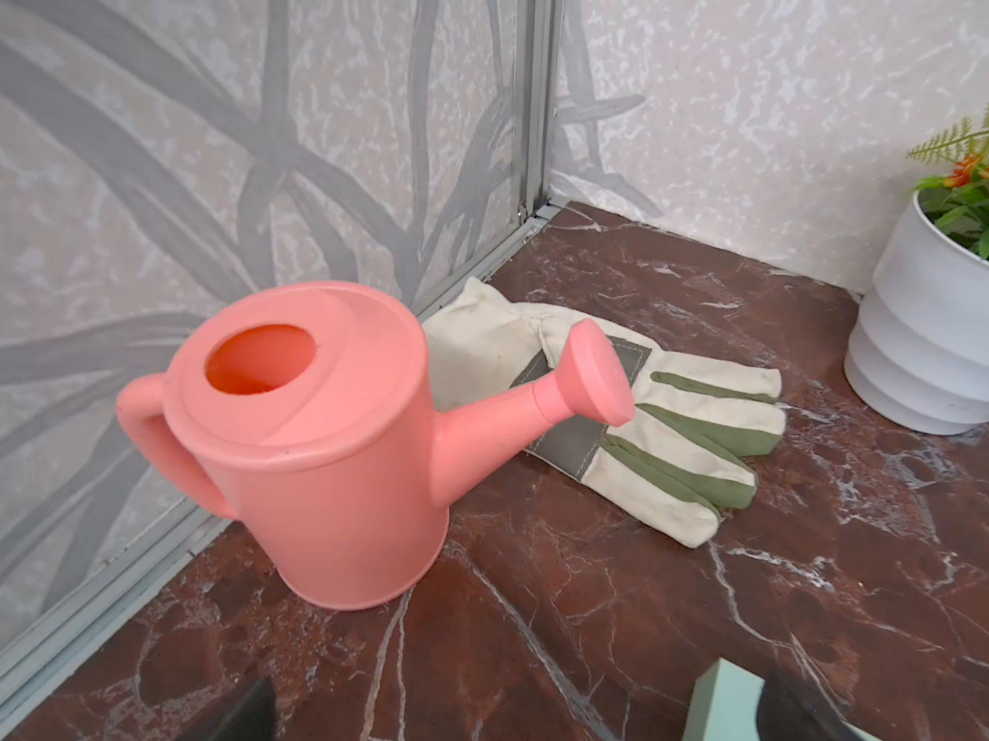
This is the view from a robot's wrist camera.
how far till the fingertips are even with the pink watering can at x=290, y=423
The axial distance from the jaws to the pink watering can is 3.3 inches.
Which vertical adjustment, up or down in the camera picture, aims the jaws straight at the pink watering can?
In this camera frame, the fingers aim at the pink watering can once they move up.
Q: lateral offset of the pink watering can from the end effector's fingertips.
Relative to the jaws, the side-to-side position of the pink watering can is 3.0 inches left.
